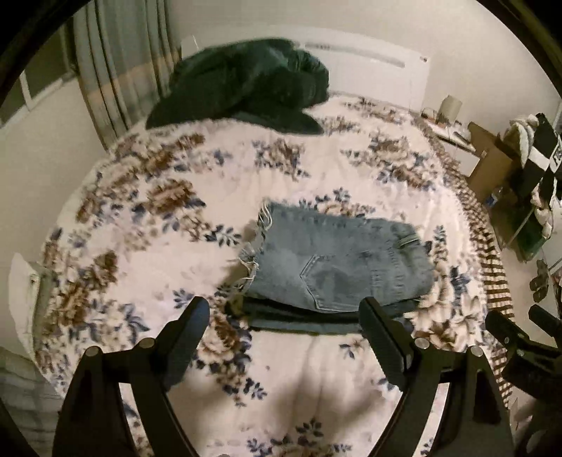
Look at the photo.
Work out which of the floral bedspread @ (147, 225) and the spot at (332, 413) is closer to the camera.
The closer one is the spot at (332, 413).

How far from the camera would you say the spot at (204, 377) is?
Approximately 12.6 in.

